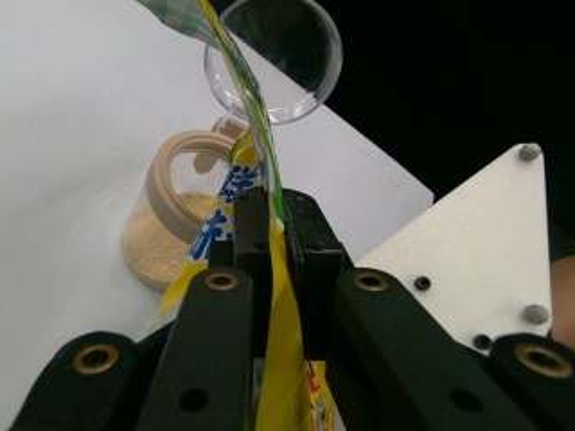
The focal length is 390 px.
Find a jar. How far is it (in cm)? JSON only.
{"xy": [187, 169], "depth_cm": 25.7}
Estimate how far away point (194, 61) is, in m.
0.43
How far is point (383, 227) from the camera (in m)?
0.43
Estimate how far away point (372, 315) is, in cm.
6.5
